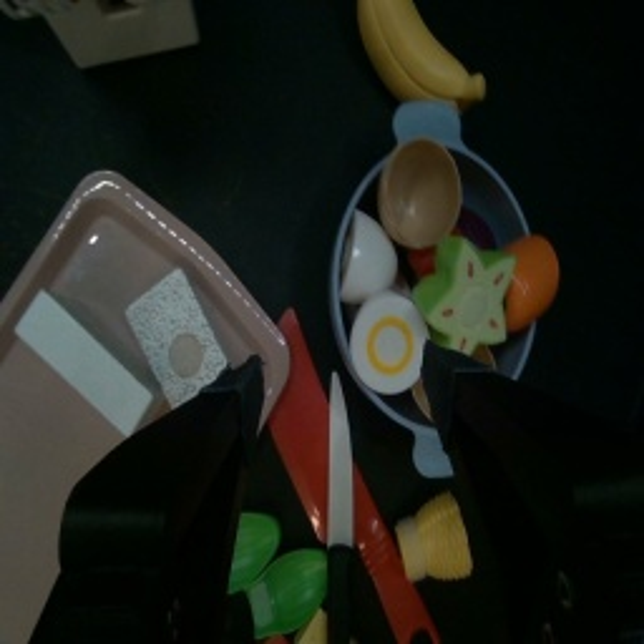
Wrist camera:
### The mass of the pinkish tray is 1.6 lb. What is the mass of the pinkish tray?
The mass of the pinkish tray is 1.6 lb.

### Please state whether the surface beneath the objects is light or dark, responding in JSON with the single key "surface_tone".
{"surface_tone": "dark"}

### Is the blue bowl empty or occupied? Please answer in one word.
Occupied

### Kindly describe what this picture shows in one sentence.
The picture shows toy food items, a blue bowl, a pinkish tray and two knives, with parts of a black gripper visible in the foreground.

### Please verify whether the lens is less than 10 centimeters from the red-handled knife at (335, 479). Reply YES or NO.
NO

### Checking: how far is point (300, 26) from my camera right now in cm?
28.3 centimeters

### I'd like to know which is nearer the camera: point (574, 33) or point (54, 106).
point (54, 106)

